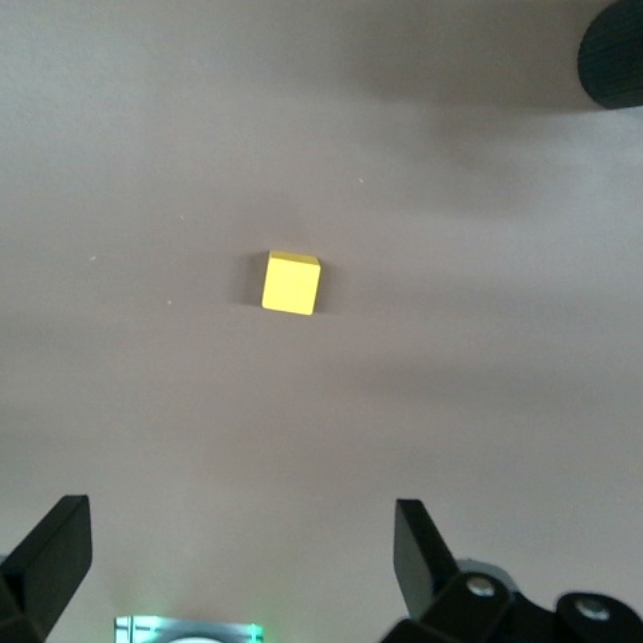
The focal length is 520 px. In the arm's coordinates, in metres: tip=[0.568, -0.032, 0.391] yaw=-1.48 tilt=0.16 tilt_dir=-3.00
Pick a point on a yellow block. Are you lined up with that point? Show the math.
Yellow block: at (292, 280)
Going straight down, the gripper lands at: (264, 289)
Gap right in the image ~ 0.027 m
Gap up in the image ~ 0.009 m
Image right, in the arm's axes = (cos(yaw), sin(yaw)) = (cos(-1.48), sin(-1.48)) = (0.091, -0.996)
Image up, in the arm's axes = (-sin(yaw), cos(yaw)) = (0.996, 0.091)
Move = gap right * image right + gap up * image up = 0.027 * (0.091, -0.996) + 0.009 * (0.996, 0.091) = (0.011, -0.026) m
New position = tip + move = (0.568, -0.032) + (0.011, -0.026) = (0.579, -0.058) m
Length of the move = sqrt(0.011**2 + (-0.026)**2) = 0.028 m
Lined up (within 0.02 m)? 0.028 >= 0.02, so no
